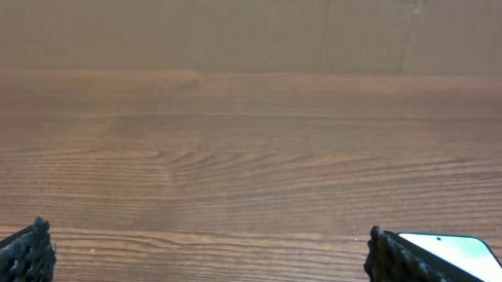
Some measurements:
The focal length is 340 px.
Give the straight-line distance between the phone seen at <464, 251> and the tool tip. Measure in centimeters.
The gap is 28.4 centimeters.
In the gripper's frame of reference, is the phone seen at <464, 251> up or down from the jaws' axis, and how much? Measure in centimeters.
Move 14.3 centimeters down.
